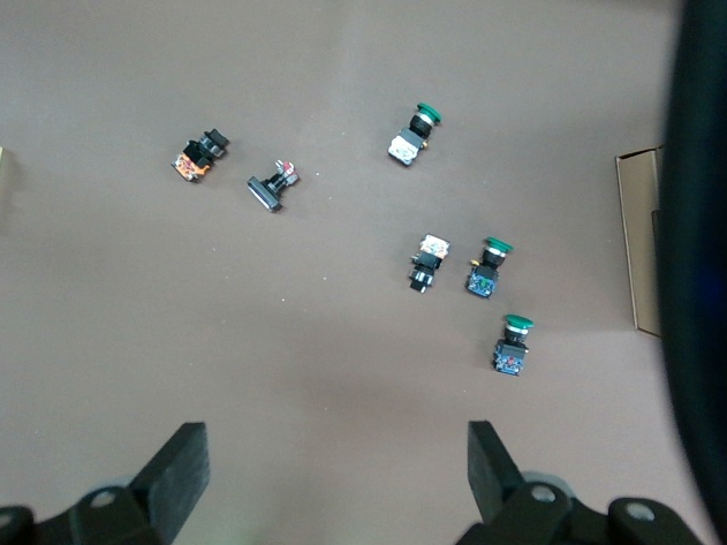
(1) Distance of the spot at (x=353, y=350) from the lens?
Solution: Looks like 641 millimetres.
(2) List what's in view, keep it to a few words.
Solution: six small parts like push buttons or switches, cardboard piece, gripper fingers
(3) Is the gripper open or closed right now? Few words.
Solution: open, nothing between the fingers
(4) Depth reading at the green-capped buttons seen at (x=484, y=267)?
Solution: I'd say 605 millimetres.
(5) What's the depth of the spot at (x=214, y=37) in this frame?
Solution: Roughly 617 millimetres from the viewpoint.
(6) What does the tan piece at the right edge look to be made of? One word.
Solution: Cardboard
(7) I want to know how far the spot at (x=304, y=40) is from the camera.
Solution: The spot at (x=304, y=40) sits about 612 millimetres away.
